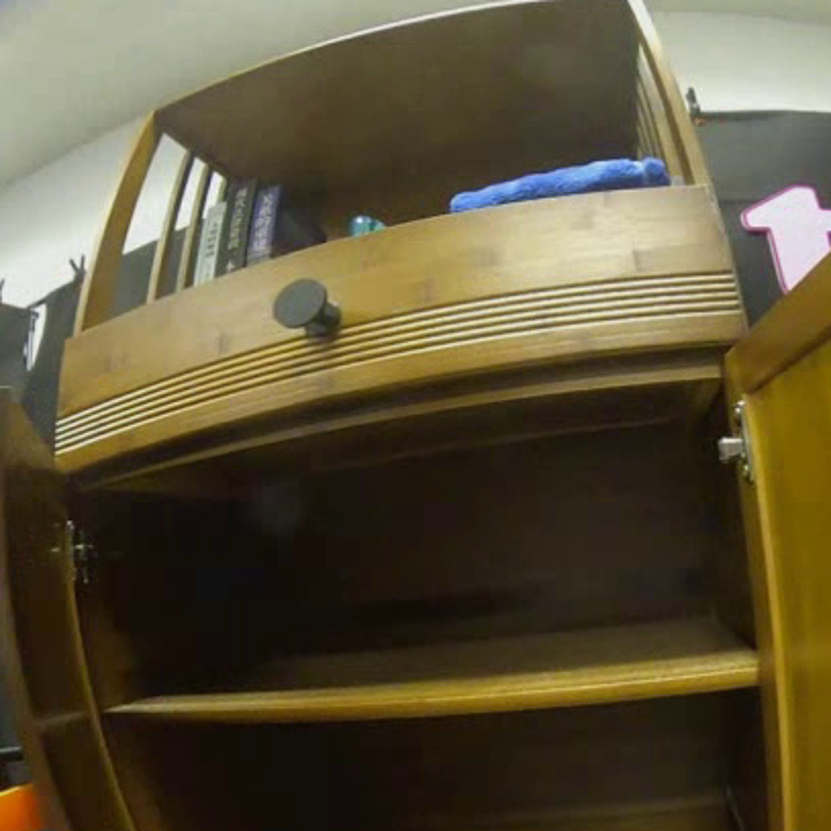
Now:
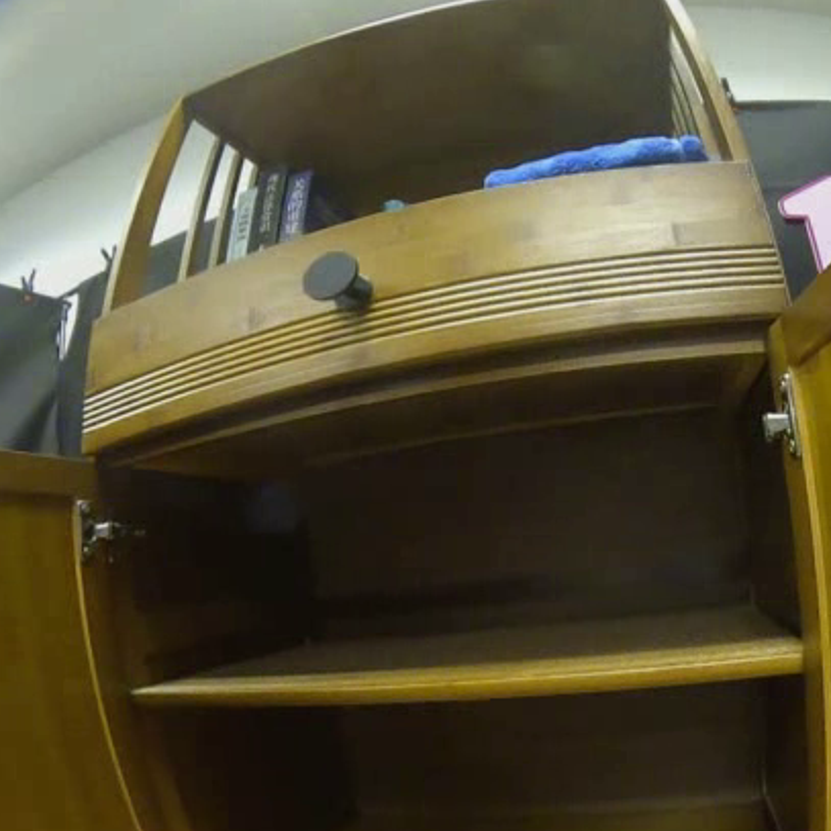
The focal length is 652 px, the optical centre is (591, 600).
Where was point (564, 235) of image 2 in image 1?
[528, 262]
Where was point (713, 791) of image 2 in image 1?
[679, 797]
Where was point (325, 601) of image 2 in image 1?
[296, 616]
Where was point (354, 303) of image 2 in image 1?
[323, 329]
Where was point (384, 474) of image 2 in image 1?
[353, 490]
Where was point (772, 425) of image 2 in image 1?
[727, 449]
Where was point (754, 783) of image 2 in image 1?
[718, 789]
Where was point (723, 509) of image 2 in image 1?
[685, 522]
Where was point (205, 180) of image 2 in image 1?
[174, 194]
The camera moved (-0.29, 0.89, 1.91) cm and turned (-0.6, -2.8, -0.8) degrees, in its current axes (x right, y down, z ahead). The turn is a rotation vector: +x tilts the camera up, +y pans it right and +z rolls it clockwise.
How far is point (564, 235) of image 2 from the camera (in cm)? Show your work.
In image 1: (528, 262)
Lens distortion: too large to triangulate
Estimated depth ~ 40.8 cm
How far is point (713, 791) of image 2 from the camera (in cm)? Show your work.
In image 1: (679, 797)
Lens distortion: too large to triangulate
Estimated depth ~ 86.4 cm
